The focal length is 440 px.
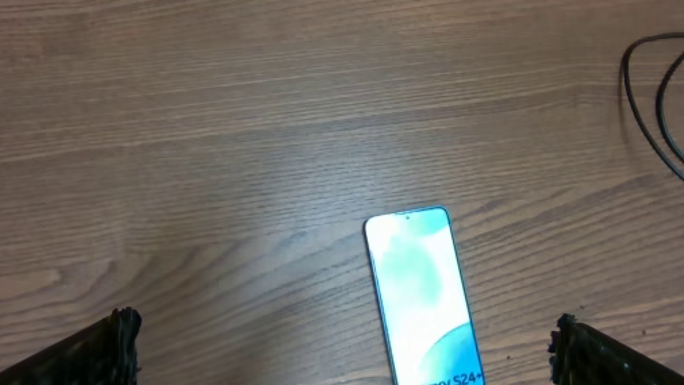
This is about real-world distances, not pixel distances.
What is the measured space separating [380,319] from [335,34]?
257 mm

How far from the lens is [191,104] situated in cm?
36.9

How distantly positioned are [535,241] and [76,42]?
1.424 feet

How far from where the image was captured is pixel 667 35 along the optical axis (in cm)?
46.8

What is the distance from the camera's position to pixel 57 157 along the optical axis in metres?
0.345

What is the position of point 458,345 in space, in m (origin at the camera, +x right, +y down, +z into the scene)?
(0.097, 0.126, 0.362)

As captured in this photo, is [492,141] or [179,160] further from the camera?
[492,141]

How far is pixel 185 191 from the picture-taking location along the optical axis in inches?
14.03

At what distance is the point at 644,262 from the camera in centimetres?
41.5

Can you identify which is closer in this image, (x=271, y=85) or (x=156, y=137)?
(x=156, y=137)

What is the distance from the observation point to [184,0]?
385 mm

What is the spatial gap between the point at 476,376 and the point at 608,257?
0.175 meters

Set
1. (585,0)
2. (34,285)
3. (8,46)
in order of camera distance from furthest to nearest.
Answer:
(585,0), (8,46), (34,285)

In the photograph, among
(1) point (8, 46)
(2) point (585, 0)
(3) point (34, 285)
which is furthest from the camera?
(2) point (585, 0)

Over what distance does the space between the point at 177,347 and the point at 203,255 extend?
7.1 cm

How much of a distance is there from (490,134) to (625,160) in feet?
0.483

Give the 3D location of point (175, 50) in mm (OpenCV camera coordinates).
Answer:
(-143, -122, 375)

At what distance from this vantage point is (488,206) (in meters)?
0.398

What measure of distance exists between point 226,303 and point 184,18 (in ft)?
0.808

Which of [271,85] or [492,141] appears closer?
[271,85]

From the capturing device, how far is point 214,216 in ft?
1.169

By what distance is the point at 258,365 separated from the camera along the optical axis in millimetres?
342

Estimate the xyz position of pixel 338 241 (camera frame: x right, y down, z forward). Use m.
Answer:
(-0.003, 0.041, 0.369)
